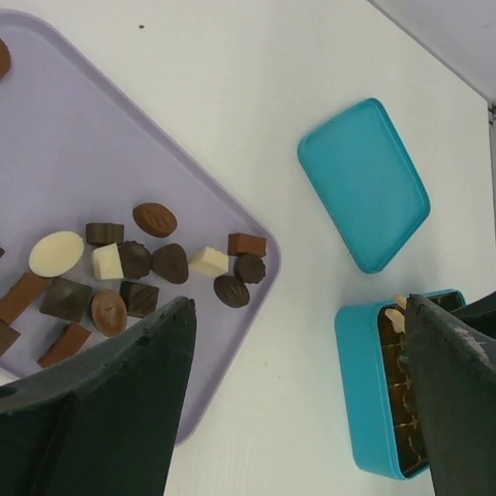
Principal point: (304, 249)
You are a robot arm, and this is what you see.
> Relative to the camera, where is the teal lid? Axes are x right, y down, z forward; units are cm.
(6.1, -11.6, 56.4)
